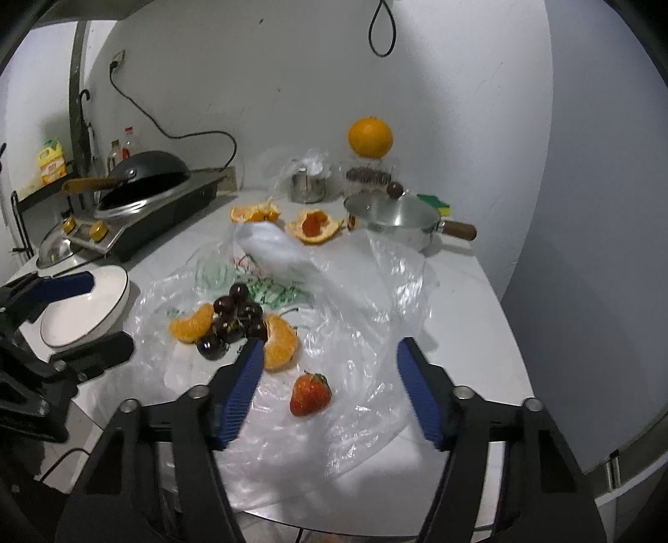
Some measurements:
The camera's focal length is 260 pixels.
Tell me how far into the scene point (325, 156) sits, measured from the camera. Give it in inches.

21.9 inches.

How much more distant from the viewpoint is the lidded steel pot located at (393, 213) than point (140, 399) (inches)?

8.5 inches.

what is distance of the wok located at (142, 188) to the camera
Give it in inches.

18.5 inches.

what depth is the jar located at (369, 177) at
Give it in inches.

20.5 inches.

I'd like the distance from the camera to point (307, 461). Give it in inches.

6.2 inches.

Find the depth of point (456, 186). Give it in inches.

24.0 inches.

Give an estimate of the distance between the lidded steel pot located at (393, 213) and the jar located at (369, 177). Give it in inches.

6.6 inches.

